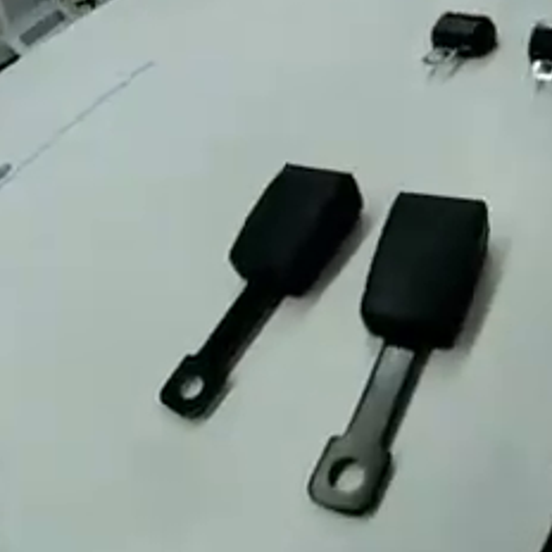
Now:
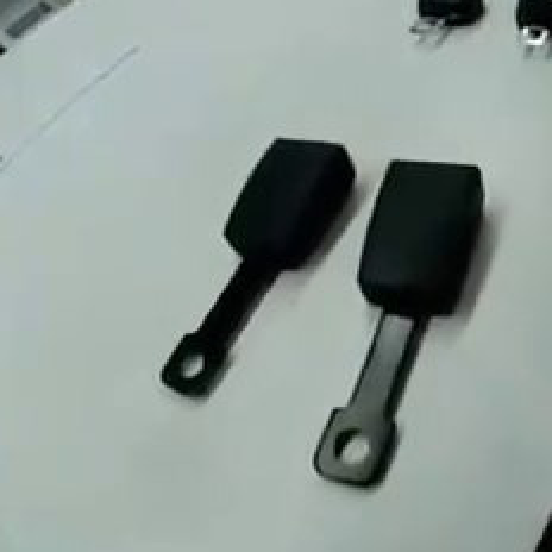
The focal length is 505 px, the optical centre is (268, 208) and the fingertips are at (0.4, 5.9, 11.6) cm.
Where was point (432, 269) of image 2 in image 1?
[434, 302]
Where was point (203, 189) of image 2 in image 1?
[208, 207]
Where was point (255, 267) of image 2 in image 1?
[259, 292]
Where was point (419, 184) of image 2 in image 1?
[426, 217]
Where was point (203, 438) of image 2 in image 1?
[200, 459]
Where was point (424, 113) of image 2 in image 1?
[433, 144]
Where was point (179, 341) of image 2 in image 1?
[179, 362]
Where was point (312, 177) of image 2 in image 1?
[320, 205]
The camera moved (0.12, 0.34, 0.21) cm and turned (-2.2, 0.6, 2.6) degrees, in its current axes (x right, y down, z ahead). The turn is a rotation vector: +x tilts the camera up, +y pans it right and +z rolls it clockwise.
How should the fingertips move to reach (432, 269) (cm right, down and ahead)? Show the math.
Match in image 1: (434, 302)
Lens distortion: small
With the camera's turn undone = (434, 302) rotated by (2.2, -0.6, -2.6) degrees = (431, 274)
Shift in y = 274 − 269 = 5 px, too small to triangulate
Depth by eye ≈ 21.4 cm
Right of the camera ≈ 7.2 cm
Down from the camera ≈ 2.7 cm
From the fingertips = (right, down, depth) − fingertips = (7.2, 2.7, 21.4) − (0.4, 5.9, 11.6) = (6.8, -3.2, 9.8) cm
Between the fingers? no
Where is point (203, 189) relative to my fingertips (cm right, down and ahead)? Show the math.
Match in image 1: (208, 207)
Lens distortion: small
With the camera's turn undone = (208, 207) rotated by (2.2, -0.6, -2.6) degrees = (202, 190)
Shift in x = 202 − 203 = -1 px, too small to triangulate
Depth by eye ≈ 35.2 cm
Right of the camera = (x − centre x) × depth ÷ focal length = (203 − 268) × 35.2 ÷ 505 = -4.5 cm
Down from the camera = (y − centre y) × depth ÷ focal length = (189 − 208) × 35.2 ÷ 505 = -1.3 cm
From the fingertips = (right, down, depth) − fingertips = (-4.5, -1.3, 35.2) − (0.4, 5.9, 11.6) = (-4.9, -7.2, 23.6) cm
Between the fingers? no
